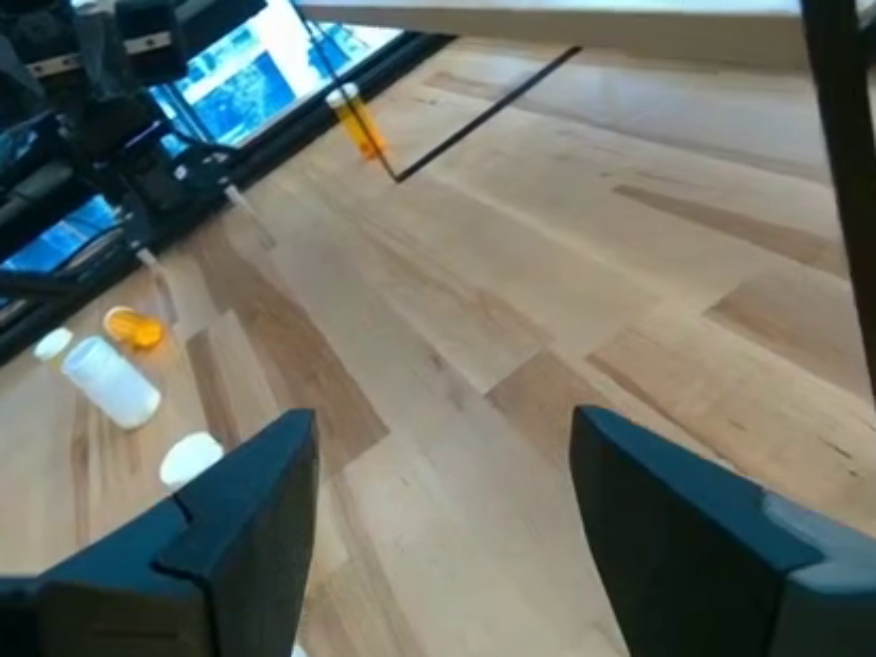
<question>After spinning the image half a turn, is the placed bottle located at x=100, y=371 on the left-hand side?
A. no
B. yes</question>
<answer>A.</answer>
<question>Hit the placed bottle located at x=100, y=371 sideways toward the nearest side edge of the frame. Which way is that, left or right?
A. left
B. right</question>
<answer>A.</answer>
